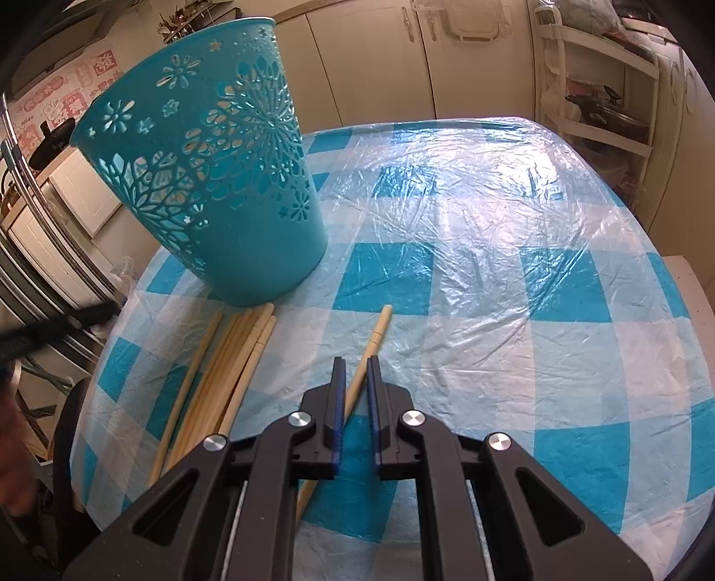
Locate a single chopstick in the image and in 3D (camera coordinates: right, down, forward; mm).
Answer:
(373, 344), at (8, 23, 137)

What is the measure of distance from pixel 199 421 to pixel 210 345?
2.14 inches

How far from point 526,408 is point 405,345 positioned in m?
0.067

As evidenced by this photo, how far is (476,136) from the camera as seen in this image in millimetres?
250

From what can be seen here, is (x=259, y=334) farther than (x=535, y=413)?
Yes

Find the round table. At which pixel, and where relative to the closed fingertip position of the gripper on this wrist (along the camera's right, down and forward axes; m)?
(513, 277), offset (0.088, -0.049, 0.010)

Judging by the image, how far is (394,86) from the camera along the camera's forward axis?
740mm

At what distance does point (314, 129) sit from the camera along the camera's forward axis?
98.1 cm

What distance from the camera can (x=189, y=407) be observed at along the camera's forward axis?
0.438 feet

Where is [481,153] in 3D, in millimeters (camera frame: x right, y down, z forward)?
(124, -145, 226)

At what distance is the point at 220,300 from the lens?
18.8 centimetres

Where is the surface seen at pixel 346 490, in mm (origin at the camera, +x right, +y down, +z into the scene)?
(-5, 81, 97)

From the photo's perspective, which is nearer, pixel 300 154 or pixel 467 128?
pixel 300 154

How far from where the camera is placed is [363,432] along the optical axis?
0.112m

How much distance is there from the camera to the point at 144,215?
0.104m

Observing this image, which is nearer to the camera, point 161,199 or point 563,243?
point 161,199

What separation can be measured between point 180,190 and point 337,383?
0.108 metres

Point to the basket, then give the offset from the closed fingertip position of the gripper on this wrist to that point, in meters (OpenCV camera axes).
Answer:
[209,178], offset (-0.068, -0.091, -0.027)

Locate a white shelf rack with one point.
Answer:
(599, 90)

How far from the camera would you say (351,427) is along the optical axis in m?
0.115
